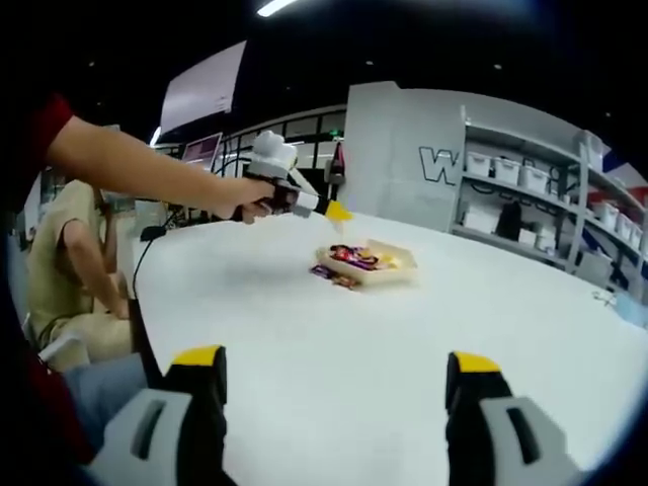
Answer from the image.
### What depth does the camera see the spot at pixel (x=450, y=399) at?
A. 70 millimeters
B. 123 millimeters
A. 70 millimeters

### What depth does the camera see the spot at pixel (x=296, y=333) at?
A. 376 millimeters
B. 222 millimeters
B. 222 millimeters

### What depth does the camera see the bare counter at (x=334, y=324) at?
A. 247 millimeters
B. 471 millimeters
A. 247 millimeters

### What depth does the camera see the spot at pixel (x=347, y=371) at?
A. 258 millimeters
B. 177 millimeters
B. 177 millimeters

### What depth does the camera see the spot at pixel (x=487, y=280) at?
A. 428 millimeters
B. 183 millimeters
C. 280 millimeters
A. 428 millimeters

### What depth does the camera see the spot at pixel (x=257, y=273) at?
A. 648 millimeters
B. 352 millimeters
B. 352 millimeters

